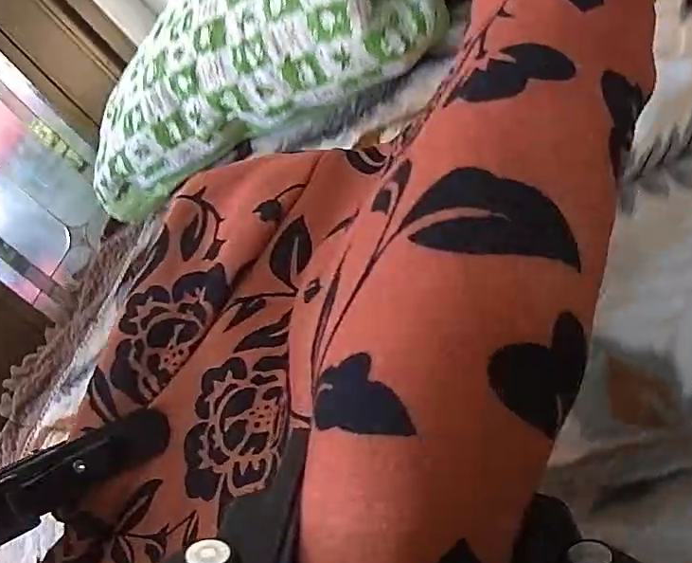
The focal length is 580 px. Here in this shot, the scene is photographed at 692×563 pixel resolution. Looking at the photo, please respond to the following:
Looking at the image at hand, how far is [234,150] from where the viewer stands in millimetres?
665

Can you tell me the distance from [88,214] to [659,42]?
3.666 feet

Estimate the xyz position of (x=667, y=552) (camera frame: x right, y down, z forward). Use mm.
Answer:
(123, 106, 183)

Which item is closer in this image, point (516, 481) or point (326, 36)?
point (516, 481)

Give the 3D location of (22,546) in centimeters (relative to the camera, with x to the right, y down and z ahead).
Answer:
(-32.4, 25.6, 46.6)

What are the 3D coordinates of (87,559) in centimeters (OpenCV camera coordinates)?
(-10.4, 10.8, 19.4)

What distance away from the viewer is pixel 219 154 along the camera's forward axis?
2.106ft

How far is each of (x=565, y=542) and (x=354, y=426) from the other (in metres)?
0.04

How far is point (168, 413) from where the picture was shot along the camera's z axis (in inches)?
8.01

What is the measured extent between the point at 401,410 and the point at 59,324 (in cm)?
76.0

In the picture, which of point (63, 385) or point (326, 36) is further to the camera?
point (63, 385)

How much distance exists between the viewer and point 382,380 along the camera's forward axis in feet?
0.29

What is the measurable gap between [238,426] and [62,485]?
6.7 centimetres

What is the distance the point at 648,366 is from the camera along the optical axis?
9.46 inches

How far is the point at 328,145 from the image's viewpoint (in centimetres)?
55.7

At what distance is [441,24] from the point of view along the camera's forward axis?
50.3 centimetres

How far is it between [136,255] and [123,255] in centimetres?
3.3

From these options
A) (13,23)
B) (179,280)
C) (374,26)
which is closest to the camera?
(179,280)

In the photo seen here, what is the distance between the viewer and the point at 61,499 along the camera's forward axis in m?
0.17

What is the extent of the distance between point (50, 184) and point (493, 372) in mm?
1214

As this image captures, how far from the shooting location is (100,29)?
1.12 meters

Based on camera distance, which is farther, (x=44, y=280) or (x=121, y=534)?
(x=44, y=280)

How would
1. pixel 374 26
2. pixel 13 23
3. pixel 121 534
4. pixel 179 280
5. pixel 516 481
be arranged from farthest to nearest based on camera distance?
1. pixel 13 23
2. pixel 374 26
3. pixel 179 280
4. pixel 121 534
5. pixel 516 481
